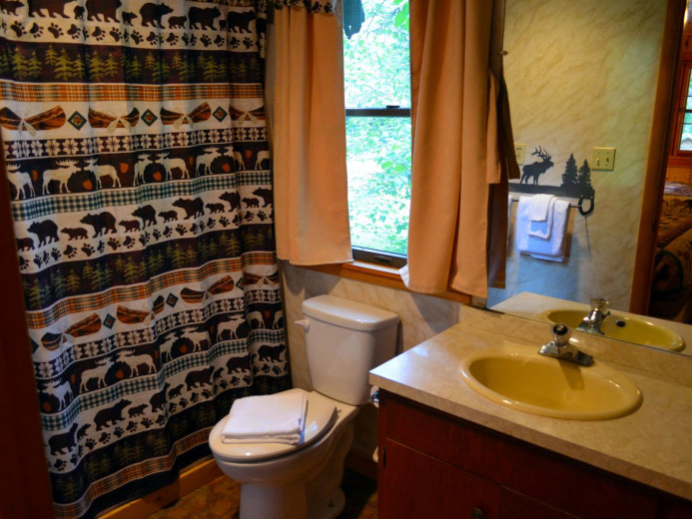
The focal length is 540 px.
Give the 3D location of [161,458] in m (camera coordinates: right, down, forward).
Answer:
(-0.76, 0.82, 2.21)

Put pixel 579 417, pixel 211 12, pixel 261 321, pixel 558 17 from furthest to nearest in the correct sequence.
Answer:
pixel 261 321, pixel 211 12, pixel 558 17, pixel 579 417

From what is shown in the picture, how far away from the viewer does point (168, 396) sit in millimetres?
2255

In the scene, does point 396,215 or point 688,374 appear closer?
point 688,374

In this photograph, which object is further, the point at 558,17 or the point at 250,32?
the point at 250,32

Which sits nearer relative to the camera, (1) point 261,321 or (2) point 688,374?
(2) point 688,374

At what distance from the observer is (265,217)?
242cm

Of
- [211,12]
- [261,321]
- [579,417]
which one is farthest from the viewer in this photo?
[261,321]

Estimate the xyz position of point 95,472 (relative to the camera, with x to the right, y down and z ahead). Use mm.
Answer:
(-957, 814, 2053)

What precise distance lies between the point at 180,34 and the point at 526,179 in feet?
4.55

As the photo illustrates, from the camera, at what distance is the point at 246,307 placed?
8.13 feet

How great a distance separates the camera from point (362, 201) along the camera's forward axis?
2404mm

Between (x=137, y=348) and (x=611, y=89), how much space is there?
186cm

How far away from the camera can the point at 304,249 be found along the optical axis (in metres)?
2.30

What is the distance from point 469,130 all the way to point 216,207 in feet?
3.66

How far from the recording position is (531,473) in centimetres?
130

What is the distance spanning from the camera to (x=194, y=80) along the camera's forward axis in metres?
2.12

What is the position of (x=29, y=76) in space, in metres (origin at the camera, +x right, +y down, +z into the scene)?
(-1.01, -0.58, 1.71)

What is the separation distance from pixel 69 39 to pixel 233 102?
2.19ft

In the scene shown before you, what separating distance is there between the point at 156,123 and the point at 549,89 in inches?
55.2

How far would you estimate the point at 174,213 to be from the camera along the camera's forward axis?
2.14m

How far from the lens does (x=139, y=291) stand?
2.05 metres

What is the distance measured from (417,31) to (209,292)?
134 cm
